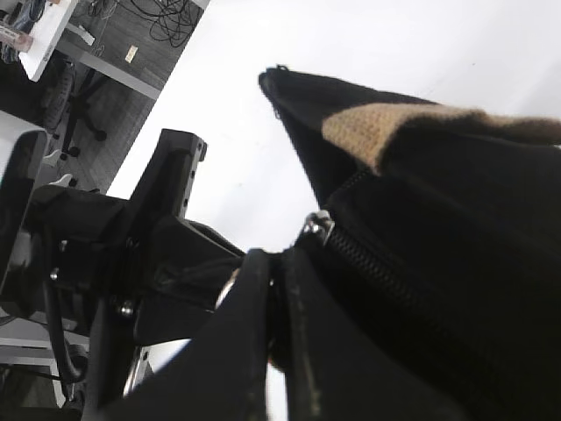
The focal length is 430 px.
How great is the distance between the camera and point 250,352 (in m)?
0.072

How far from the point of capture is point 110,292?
0.588 ft

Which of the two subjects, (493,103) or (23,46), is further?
(23,46)

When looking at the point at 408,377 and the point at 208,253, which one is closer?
the point at 408,377

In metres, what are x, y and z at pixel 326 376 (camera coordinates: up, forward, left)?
(-0.027, 0.064, -0.007)

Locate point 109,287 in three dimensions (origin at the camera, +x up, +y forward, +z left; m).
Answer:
(-0.038, 0.178, 0.071)

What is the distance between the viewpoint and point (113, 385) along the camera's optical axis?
18.4cm

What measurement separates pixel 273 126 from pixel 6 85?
101.28 inches

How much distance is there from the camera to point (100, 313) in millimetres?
179

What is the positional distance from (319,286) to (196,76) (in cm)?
52.9

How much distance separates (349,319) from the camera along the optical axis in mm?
84

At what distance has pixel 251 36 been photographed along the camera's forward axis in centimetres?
50.9

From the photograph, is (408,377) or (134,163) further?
(134,163)

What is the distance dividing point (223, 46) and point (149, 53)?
2571 mm

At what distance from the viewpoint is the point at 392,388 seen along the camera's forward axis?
0.200ft

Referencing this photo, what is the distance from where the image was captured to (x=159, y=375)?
0.065 meters

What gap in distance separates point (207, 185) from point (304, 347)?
0.436m
